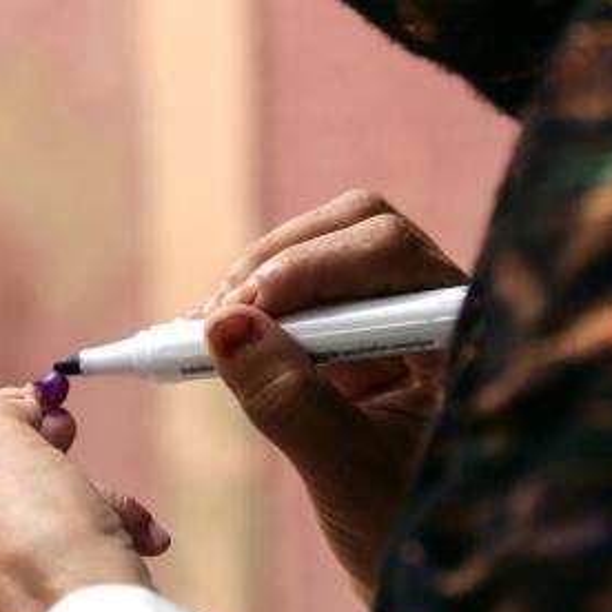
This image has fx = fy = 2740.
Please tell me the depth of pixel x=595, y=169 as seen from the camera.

0.581 m

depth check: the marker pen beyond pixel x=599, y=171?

yes

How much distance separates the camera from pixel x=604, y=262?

0.575 m

